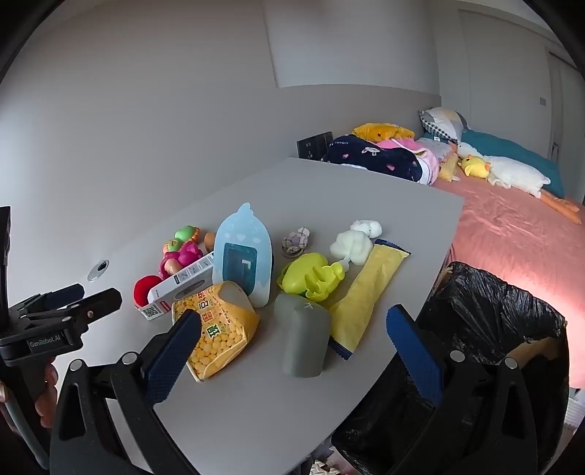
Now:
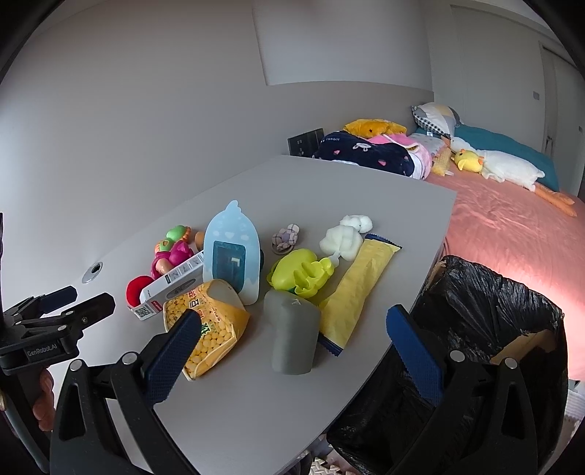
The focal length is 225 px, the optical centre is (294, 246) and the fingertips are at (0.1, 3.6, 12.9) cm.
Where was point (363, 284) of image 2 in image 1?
[372, 289]
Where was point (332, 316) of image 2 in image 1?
[342, 320]
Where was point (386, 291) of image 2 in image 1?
[394, 296]
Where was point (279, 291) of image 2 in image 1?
[289, 294]
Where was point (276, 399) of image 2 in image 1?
[285, 402]
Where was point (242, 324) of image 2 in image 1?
[252, 327]
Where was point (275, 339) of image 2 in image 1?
[287, 342]
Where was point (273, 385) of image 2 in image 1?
[282, 388]
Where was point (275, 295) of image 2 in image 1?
[286, 299]
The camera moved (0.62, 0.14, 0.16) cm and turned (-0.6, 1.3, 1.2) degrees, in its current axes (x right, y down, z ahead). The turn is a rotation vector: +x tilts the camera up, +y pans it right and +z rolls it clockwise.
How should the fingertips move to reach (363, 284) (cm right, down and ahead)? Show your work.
In image 1: (372, 289)
Lens distortion: small
Corrected for the turn = (372, 289) rotated by (0.6, -1.3, -1.2) degrees = (367, 285)
Shift in x = 367 - 363 = 4 px, too small to triangulate
Depth by eye ~ 19.7 cm
Right of the camera ~ 6.3 cm
Down from the camera ~ 3.5 cm
Offset = (right, down, depth) - fingertips = (6.3, 3.5, 19.7) - (0.1, 3.6, 12.9) = (6.2, -0.1, 6.8) cm
Between the fingers? no
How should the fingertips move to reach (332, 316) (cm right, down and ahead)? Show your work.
In image 1: (342, 320)
Lens distortion: small
Corrected for the turn = (342, 320) rotated by (0.6, -1.3, -1.2) degrees = (338, 316)
Shift in x = 338 - 332 = 6 px, too small to triangulate
Depth by eye ~ 17.4 cm
Right of the camera ~ 3.1 cm
Down from the camera ~ 5.7 cm
Offset = (right, down, depth) - fingertips = (3.1, 5.7, 17.4) - (0.1, 3.6, 12.9) = (3.0, 2.1, 4.5) cm
Between the fingers? no
